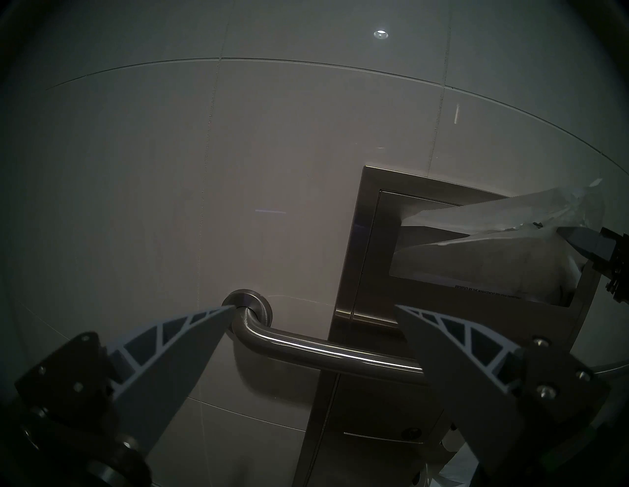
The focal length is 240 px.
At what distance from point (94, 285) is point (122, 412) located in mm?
523

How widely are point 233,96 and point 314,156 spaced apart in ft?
0.456

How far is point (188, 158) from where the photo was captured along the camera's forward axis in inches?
12.78

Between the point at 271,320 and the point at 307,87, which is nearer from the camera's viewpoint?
the point at 307,87

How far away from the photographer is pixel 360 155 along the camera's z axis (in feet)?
0.978

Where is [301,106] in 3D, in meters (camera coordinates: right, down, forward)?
(-0.016, -0.177, 0.293)

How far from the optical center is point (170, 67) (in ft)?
0.974

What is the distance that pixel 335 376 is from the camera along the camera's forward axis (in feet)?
1.209

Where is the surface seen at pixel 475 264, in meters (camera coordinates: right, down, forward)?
(0.223, 0.027, 0.309)

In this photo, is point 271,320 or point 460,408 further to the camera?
point 271,320

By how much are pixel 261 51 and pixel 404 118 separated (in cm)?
20.7

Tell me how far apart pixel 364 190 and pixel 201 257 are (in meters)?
0.260

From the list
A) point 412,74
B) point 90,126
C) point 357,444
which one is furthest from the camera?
point 357,444

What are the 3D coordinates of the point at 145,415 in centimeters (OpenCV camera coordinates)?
(-4.7, 4.8, 5.5)

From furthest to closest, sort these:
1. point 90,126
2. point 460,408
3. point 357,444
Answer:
1. point 357,444
2. point 90,126
3. point 460,408

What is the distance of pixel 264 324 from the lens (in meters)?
0.354

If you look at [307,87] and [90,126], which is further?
[90,126]

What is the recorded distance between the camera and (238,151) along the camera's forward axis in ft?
1.031

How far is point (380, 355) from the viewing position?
29.7 centimetres

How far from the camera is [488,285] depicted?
314 millimetres

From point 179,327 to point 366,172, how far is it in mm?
273

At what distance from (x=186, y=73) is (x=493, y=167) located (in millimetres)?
442

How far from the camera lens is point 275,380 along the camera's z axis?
0.394m
